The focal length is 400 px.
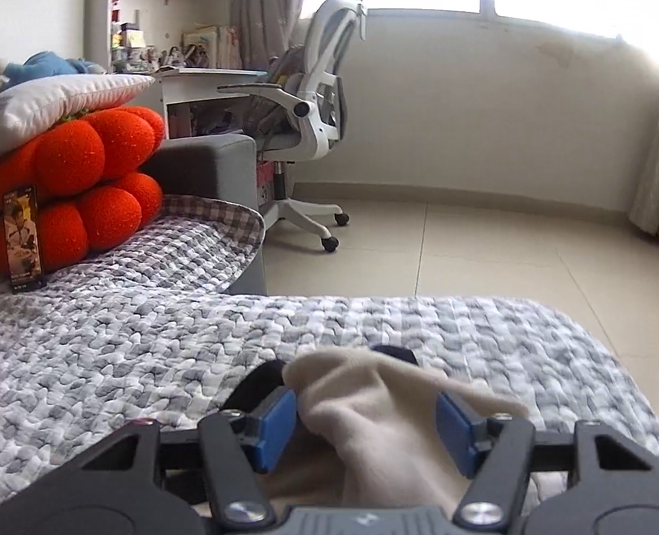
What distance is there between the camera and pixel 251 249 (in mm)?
746

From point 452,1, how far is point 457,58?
0.35 metres

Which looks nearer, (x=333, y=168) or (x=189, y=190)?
(x=189, y=190)

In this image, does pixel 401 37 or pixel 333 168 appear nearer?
pixel 401 37

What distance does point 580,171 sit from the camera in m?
1.91

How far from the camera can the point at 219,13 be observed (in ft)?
6.34

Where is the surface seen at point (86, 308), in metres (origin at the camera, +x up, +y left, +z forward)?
(-0.041, 0.283, 0.405)

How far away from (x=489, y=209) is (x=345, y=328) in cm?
199.4

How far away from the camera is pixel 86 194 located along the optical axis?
0.60 m

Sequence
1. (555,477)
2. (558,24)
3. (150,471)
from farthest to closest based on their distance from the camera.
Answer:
(558,24)
(555,477)
(150,471)

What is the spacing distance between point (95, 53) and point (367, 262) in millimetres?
1341

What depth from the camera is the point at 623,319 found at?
3.453 feet

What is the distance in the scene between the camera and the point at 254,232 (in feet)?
2.49

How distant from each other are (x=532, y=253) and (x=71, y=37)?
203.9 centimetres

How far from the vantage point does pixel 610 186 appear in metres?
1.88

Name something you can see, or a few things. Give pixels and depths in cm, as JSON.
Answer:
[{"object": "white pillow", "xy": [46, 103], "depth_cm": 51.0}, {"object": "white office chair", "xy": [317, 103], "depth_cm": 138.0}, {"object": "phone", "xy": [25, 237], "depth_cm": 50.5}, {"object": "tiled floor", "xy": [496, 255], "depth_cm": 153.9}, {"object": "quilt", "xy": [91, 350], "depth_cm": 33.1}, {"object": "orange lumpy cushion", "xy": [84, 184], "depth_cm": 57.3}]

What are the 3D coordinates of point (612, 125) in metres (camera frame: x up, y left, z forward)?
(0.838, -1.548, 1.746)

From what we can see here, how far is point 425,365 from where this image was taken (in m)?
0.30
